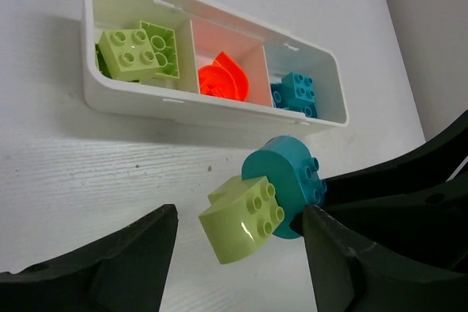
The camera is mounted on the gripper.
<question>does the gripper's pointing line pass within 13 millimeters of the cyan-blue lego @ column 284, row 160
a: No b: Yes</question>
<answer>a: No</answer>
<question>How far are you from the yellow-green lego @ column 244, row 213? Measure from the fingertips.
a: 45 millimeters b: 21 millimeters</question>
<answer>b: 21 millimeters</answer>
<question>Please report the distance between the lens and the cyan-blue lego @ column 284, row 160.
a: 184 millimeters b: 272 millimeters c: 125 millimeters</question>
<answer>a: 184 millimeters</answer>
